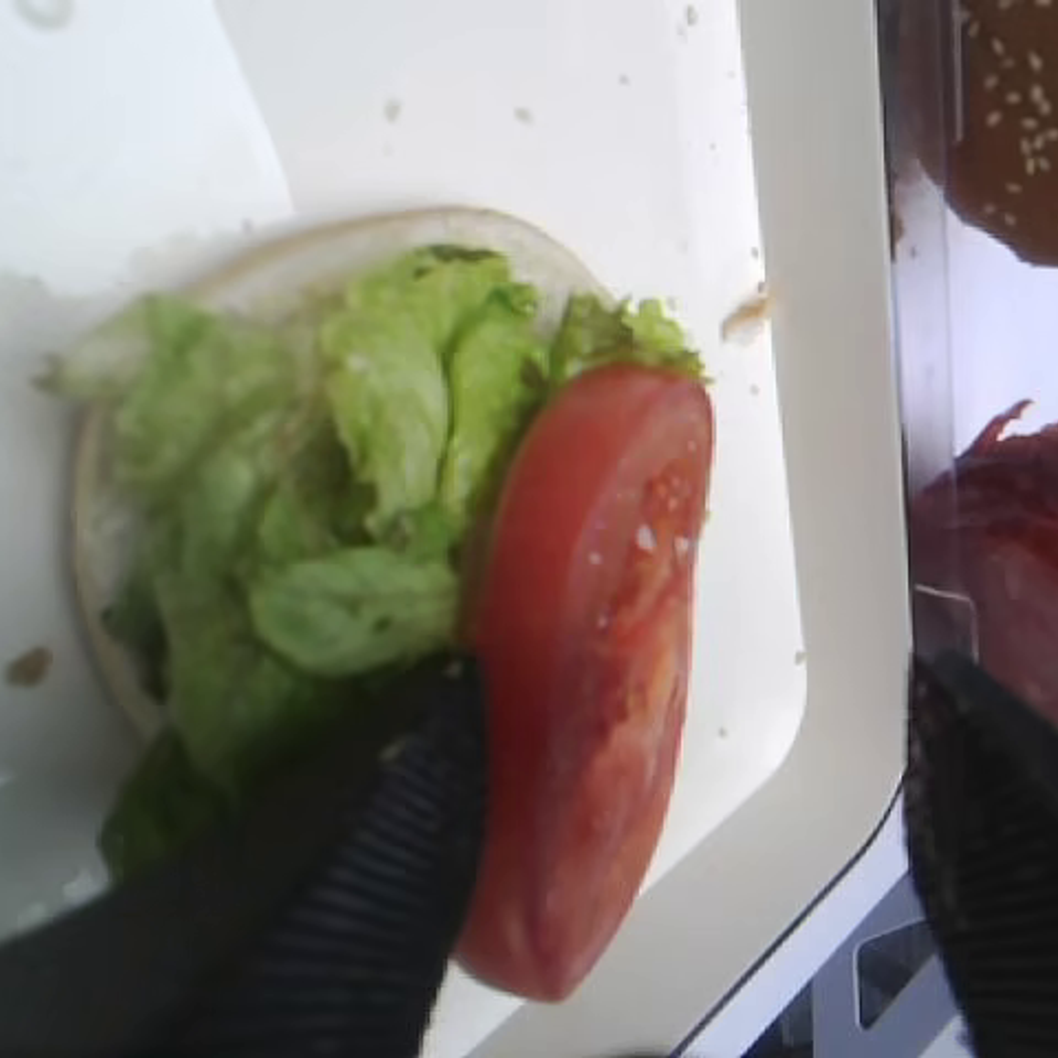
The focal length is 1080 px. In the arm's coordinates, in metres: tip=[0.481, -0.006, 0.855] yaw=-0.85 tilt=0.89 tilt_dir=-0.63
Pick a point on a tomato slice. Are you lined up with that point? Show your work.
Tomato slice: at (583, 627)
Where the gripper would land if it went straight down: (576, 683)
Gap right in the image ≈ 0.002 m
Gap up in the image ≈ 0.006 m
Image right, in the arm's axes = (cos(yaw), sin(yaw)) = (cos(-0.85), sin(-0.85)) = (0.660, -0.751)
Image up, in the arm's axes = (-sin(yaw), cos(yaw)) = (0.751, 0.660)
Move = gap right × image right + gap up × image up = 0.002 × (0.660, -0.751) + 0.006 × (0.751, 0.660) = (0.006, 0.002) m
Target = tip + move = (0.481, -0.006) + (0.006, 0.002) = (0.487, -0.004) m
Distance to move = √(0.006² + 0.002²) = 0.006 m
Lined up (within 0.02 m)? 0.006 < 0.02, so yes
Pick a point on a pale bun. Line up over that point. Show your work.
Pale bun: at (303, 265)
Where the gripper would land if it went straight down: (576, 683)
Gap right in the image ≈ -0.015 m
Gap up in the image ≈ 0.050 m
Image right, in the arm's axes = (cos(yaw), sin(yaw)) = (cos(-0.85), sin(-0.85)) = (0.660, -0.751)
Image up, in the arm's axes = (-sin(yaw), cos(yaw)) = (0.751, 0.660)
Move = gap right × image right + gap up × image up = -0.015 × (0.660, -0.751) + 0.050 × (0.751, 0.660) = (0.028, 0.044) m
Target = tip + move = (0.481, -0.006) + (0.028, 0.044) = (0.509, 0.038) m
Distance to move = √(0.028² + 0.044²) = 0.052 m
Lined up to begin with (within 0.02 m)? 0.052 ≥ 0.02, so no
